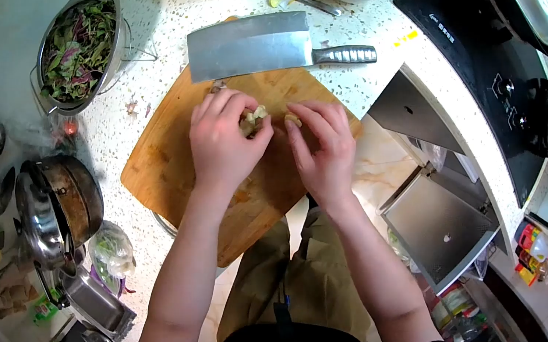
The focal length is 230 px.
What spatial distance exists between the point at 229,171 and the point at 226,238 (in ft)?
0.662

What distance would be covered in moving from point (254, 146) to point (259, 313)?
1.336 feet

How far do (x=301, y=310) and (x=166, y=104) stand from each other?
521 millimetres

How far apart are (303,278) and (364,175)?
2.700 feet

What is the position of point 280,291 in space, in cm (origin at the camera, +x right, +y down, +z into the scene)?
(1.7, 29.9, 50.3)

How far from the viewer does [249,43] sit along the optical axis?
12.34 inches

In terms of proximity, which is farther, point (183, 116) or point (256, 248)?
point (256, 248)

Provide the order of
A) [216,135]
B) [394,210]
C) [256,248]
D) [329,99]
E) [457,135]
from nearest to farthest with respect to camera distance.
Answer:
[216,135]
[329,99]
[457,135]
[256,248]
[394,210]

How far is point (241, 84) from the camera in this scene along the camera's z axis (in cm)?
33.6

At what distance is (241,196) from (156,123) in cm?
20.3

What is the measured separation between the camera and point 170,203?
40.5 centimetres

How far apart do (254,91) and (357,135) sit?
18.1 centimetres

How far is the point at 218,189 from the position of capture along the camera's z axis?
0.902 feet

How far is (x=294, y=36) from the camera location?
0.306 meters

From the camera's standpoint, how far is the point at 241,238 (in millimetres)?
418

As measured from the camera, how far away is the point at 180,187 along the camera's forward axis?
393 millimetres

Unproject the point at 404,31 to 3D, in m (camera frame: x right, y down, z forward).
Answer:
(0.241, -0.249, 0.303)

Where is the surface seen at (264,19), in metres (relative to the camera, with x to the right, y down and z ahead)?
(-0.014, -0.239, 0.300)

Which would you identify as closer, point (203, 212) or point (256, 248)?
point (203, 212)

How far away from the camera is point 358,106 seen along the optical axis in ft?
1.154

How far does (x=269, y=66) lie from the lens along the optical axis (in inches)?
12.76

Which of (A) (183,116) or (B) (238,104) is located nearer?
(B) (238,104)

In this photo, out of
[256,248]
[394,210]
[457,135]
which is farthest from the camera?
[394,210]
